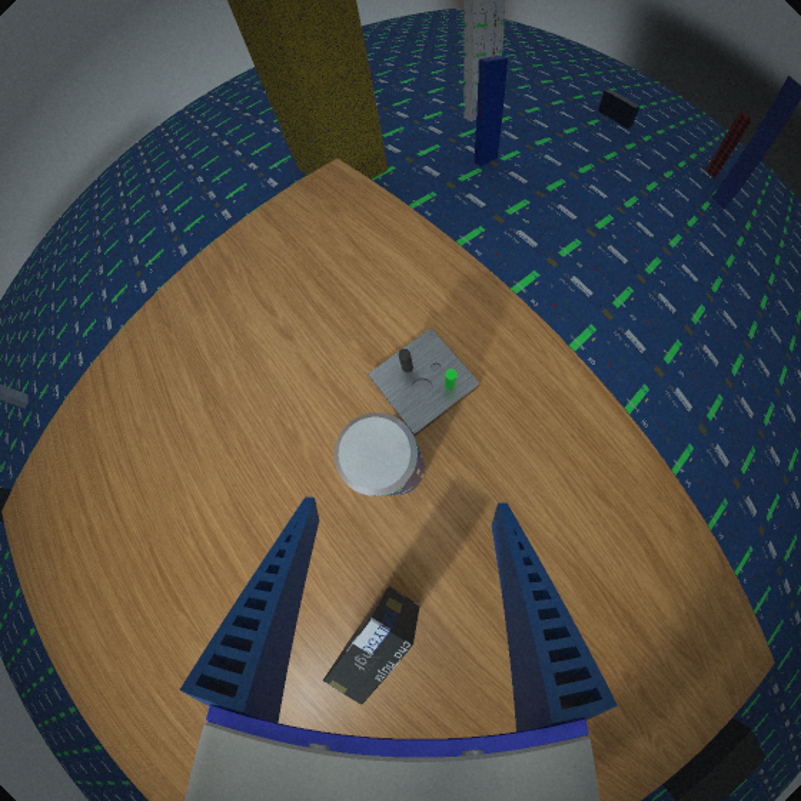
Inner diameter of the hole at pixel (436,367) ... 1.1 centimetres
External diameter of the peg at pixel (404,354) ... 1.2 centimetres
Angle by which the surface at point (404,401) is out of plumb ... 89 deg
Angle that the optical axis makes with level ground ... 74 deg
